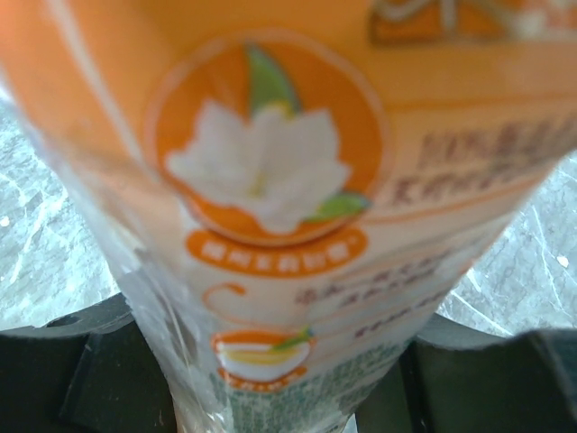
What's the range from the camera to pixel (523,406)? Its depth is about 3.9 centimeters.
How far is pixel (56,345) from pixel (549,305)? 33.3 centimeters or so.
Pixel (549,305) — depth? Pixel (549,305) sits about 27.6 centimeters away.
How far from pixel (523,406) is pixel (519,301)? Approximately 29.0 centimeters.
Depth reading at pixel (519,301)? 27.8 centimeters.
